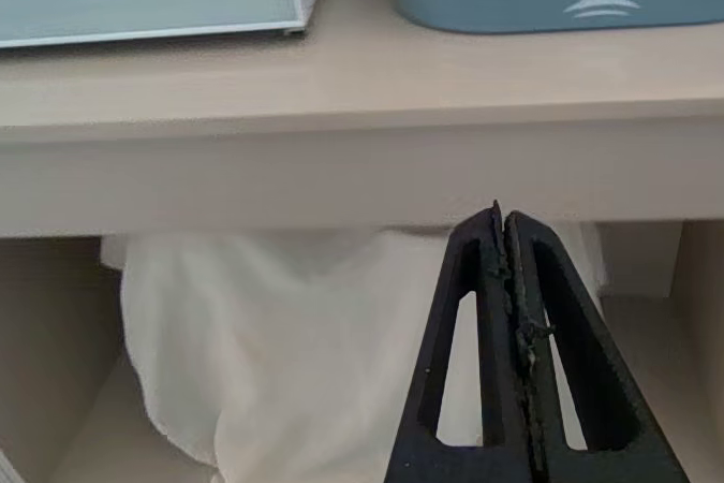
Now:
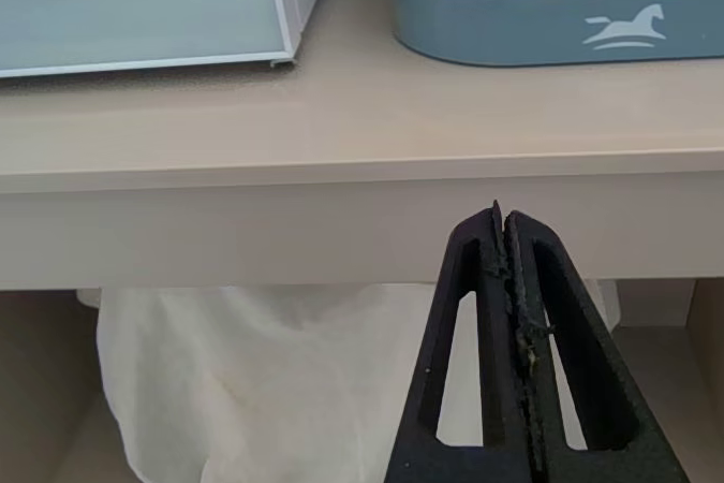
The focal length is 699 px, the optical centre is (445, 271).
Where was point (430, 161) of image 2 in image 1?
[427, 111]
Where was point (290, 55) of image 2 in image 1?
[302, 24]
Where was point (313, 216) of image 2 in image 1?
[324, 163]
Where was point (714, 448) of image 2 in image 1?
[695, 402]
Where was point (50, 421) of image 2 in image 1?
[73, 380]
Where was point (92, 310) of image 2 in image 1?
[117, 272]
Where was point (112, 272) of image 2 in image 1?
[135, 216]
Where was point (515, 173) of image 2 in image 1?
[502, 121]
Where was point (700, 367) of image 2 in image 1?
[683, 330]
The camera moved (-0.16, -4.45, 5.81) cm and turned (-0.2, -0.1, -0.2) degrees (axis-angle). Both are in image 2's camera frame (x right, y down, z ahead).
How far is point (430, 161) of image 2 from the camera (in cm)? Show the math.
In image 1: (427, 111)
Lens distortion: small
With the camera's turn undone = (427, 111) rotated by (0.2, 0.1, 0.2) degrees = (429, 108)
Parallax in y = 108 - 161 = -53 px
Pixels from centre = 108 - 271 = -163 px
Depth = (focal length · move down - pixels from centre · move ahead) / parallax = (699 · (-4.45) - (-163) · 5.81) / (-53) = (-3110.55 - (-947.03)) / (-53) = -2163.52 / (-53) = 40.8 cm
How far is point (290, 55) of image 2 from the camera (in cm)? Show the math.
In image 1: (302, 24)
Lens distortion: small
With the camera's turn undone = (302, 24) rotated by (0.2, 0.1, 0.2) degrees = (304, 21)
Parallax in y = 21 - 55 = -34 px
Pixels from centre = 21 - 271 = -250 px
Depth = (focal length · move down - pixels from centre · move ahead) / parallax = (699 · (-4.45) - (-250) · 5.81) / (-34) = (-3110.55 - (-1452.5)) / (-34) = -1658.05 / (-34) = 48.8 cm
